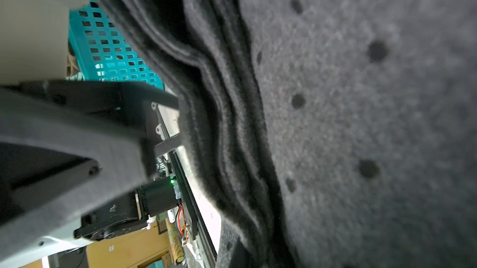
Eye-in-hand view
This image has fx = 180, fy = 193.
Centering the tool tip on the teal basket at column 108, row 59 calls for a sideways translation of 22 cm to the left.
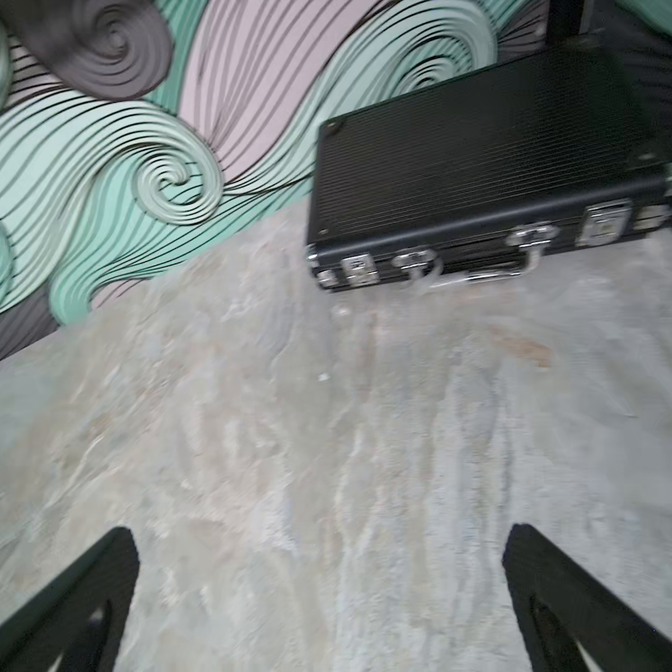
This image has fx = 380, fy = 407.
Centering the tool tip on the black case at column 523, row 145 calls for a sideways translation of 19 cm to the right.
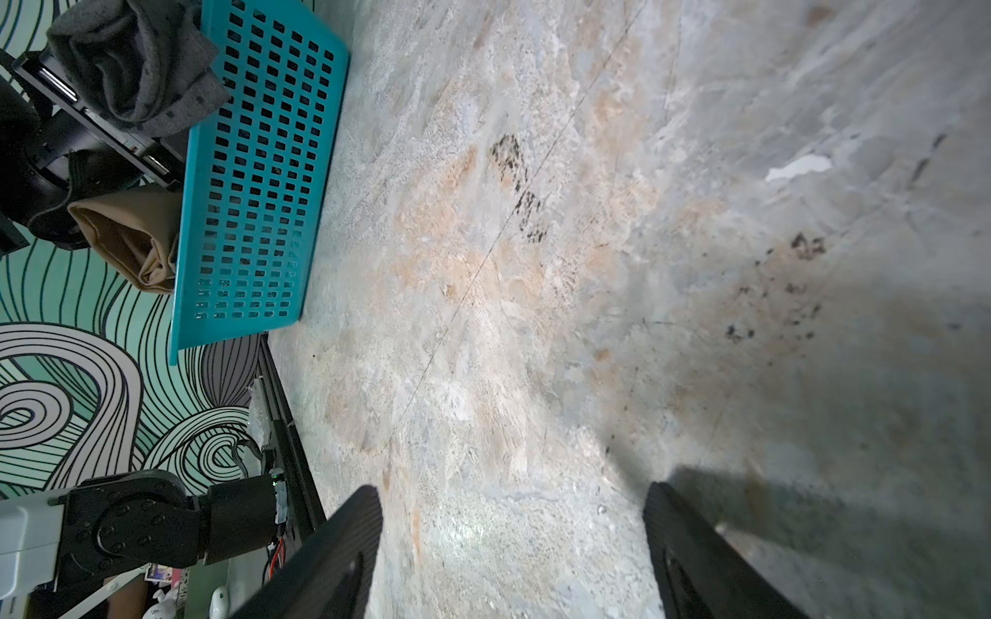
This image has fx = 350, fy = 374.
Centering the tool tip on the cloth at column 132, row 50 calls for a sideways translation of 26 cm to the left.
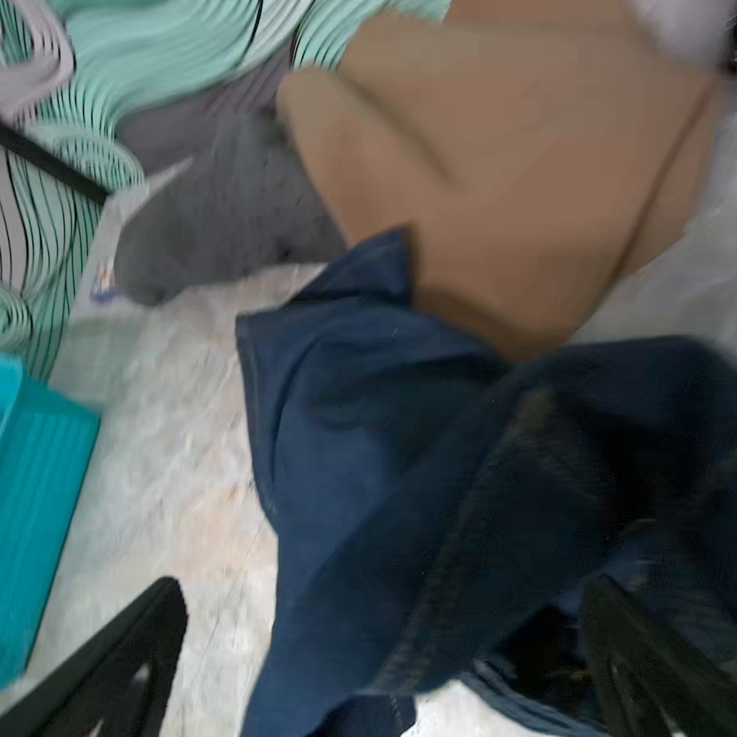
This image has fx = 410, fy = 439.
Centering the tool tip on the tan cloth at column 510, row 129 calls for a sideways translation of 10 cm to the right.
